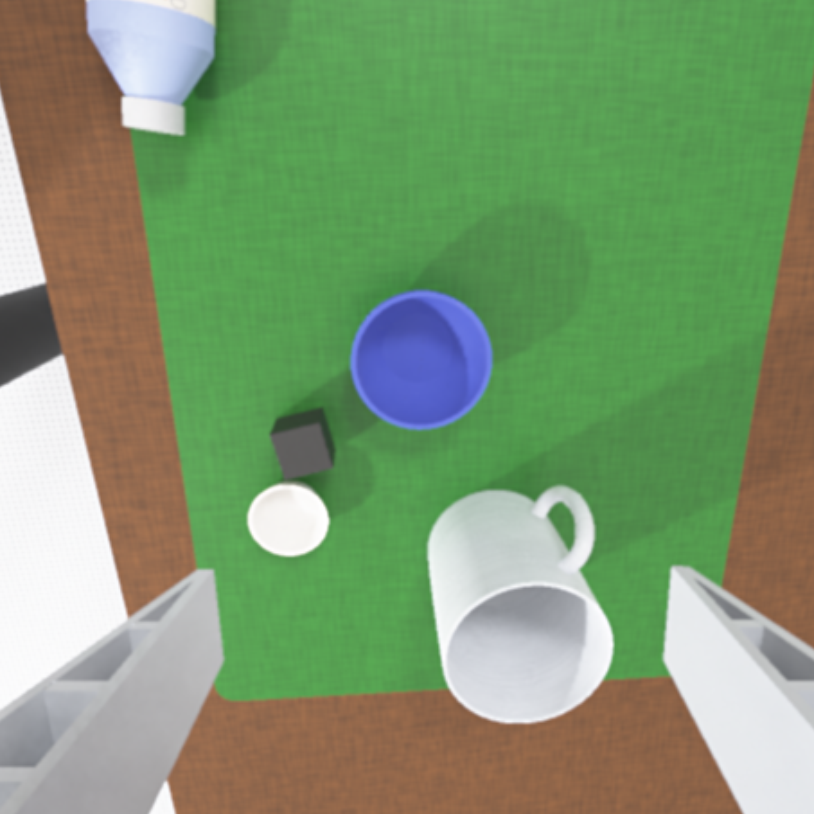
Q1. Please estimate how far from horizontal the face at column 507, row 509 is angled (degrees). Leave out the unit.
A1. 89

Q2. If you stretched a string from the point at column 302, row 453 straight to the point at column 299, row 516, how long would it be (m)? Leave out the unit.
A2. 0.07

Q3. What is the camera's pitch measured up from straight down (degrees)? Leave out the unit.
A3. 19

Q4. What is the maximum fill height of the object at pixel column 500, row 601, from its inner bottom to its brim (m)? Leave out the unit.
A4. 0.11

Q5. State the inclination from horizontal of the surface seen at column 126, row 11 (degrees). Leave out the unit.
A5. 6

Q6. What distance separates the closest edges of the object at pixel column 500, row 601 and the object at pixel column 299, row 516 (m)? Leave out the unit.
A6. 0.07

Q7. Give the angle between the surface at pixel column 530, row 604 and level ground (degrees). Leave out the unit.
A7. 88

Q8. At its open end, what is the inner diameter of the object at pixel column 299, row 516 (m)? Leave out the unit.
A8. 0.05

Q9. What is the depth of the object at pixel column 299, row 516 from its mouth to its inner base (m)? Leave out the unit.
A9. 0.02

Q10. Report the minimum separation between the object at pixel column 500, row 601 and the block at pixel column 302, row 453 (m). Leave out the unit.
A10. 0.09

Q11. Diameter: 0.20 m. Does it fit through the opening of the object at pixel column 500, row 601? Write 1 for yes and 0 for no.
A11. 0

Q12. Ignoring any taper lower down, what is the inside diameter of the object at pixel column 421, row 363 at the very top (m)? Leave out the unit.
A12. 0.08

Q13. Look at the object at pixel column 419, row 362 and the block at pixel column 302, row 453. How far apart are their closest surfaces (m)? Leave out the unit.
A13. 0.03

